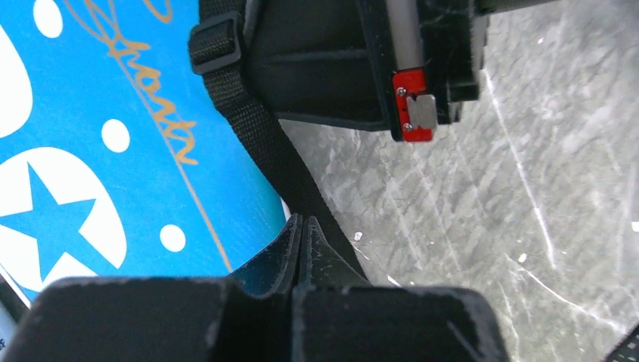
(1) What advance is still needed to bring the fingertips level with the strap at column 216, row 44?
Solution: Still 3.0 centimetres.
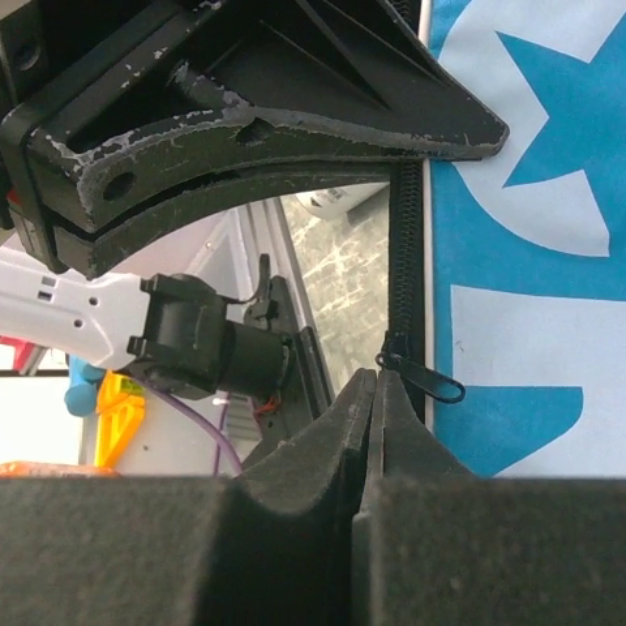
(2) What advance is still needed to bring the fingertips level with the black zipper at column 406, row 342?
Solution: Still 0.8 centimetres.
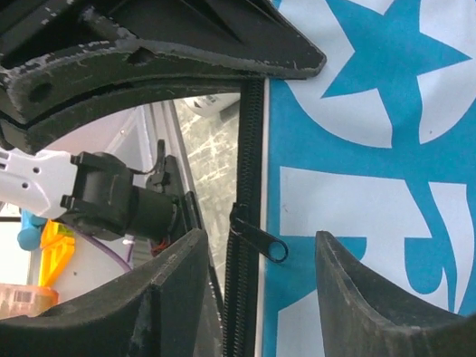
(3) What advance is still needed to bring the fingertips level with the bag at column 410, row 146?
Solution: Still 5.1 centimetres.
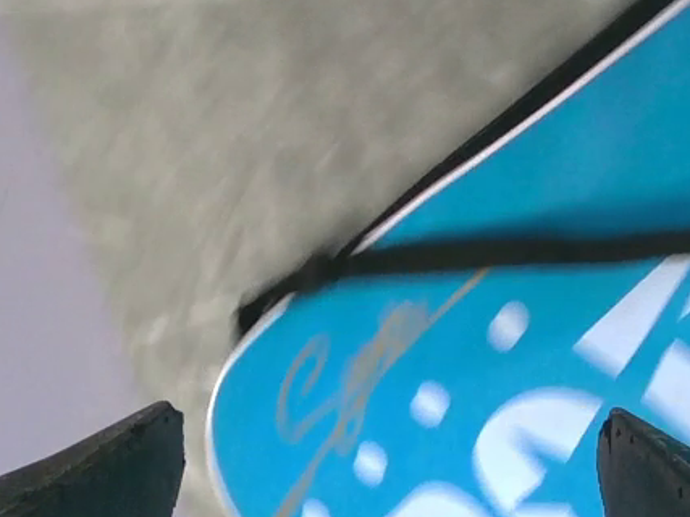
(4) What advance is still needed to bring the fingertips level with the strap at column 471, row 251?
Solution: Still 14.4 centimetres.
